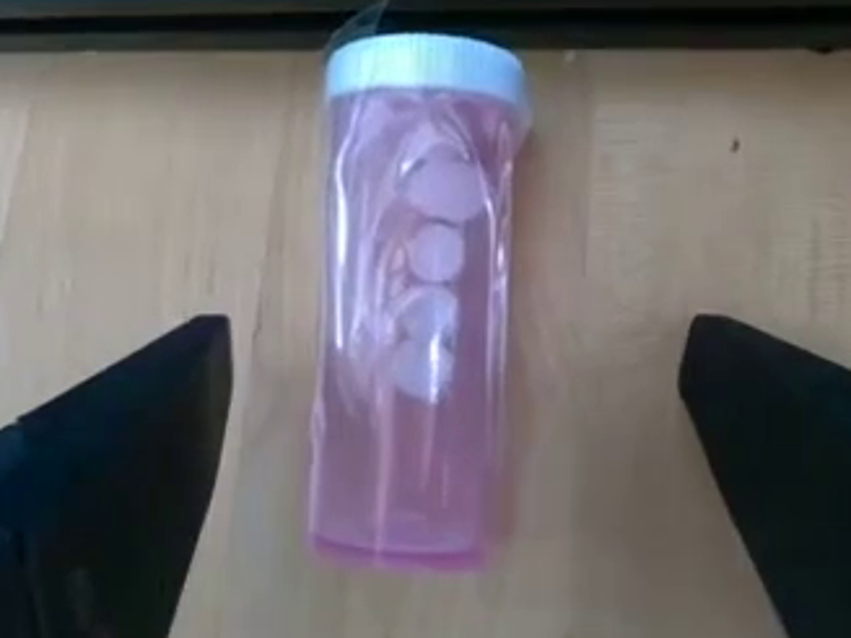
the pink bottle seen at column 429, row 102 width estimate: 2.4 cm
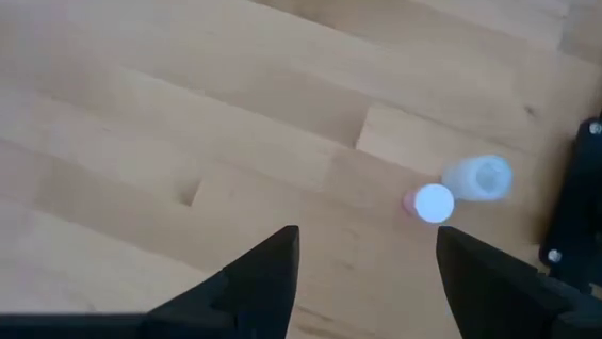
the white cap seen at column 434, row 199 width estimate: 2.7 cm
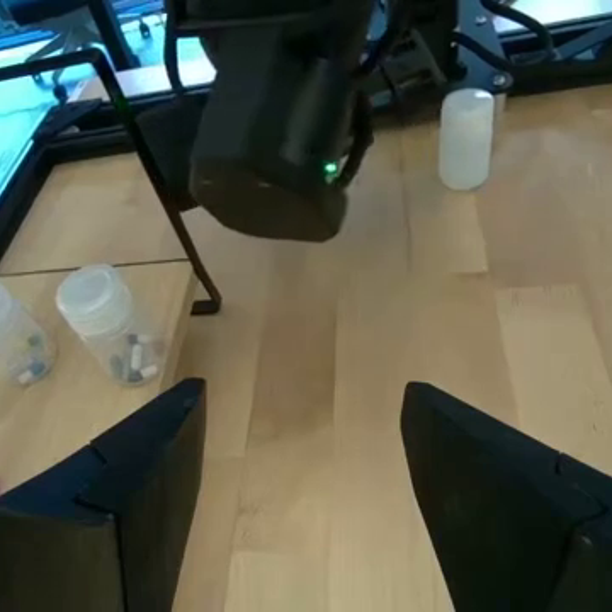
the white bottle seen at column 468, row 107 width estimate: 3.4 cm
